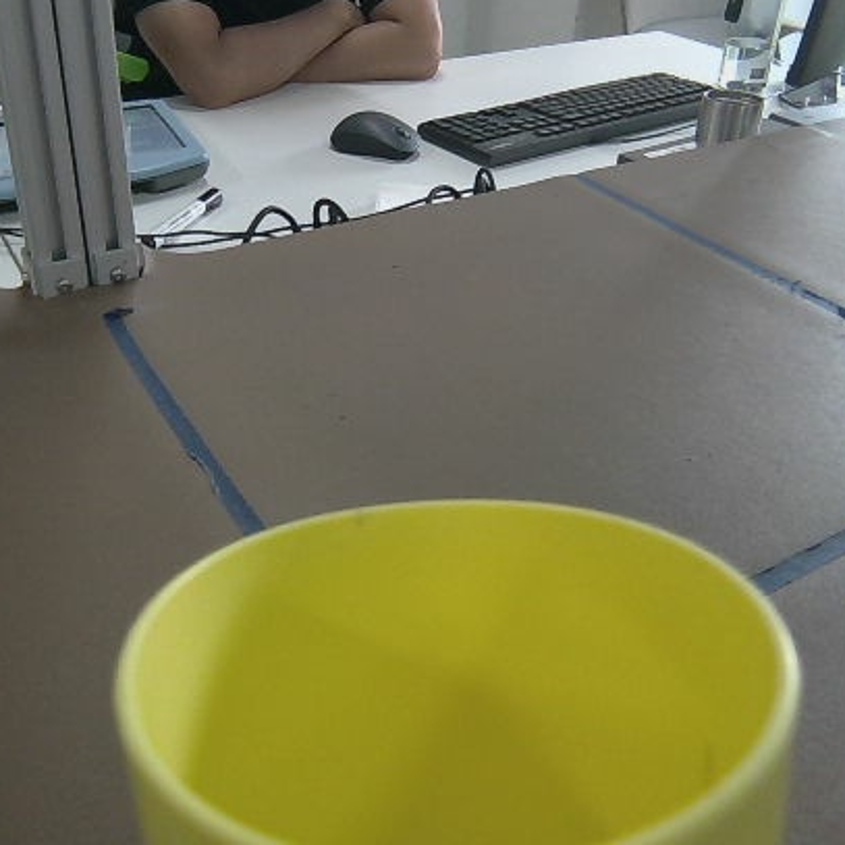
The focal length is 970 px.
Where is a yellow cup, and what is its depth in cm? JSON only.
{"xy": [439, 673], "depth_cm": 13.6}
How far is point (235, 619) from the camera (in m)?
0.125
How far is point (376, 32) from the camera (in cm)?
135.0
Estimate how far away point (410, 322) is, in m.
0.576
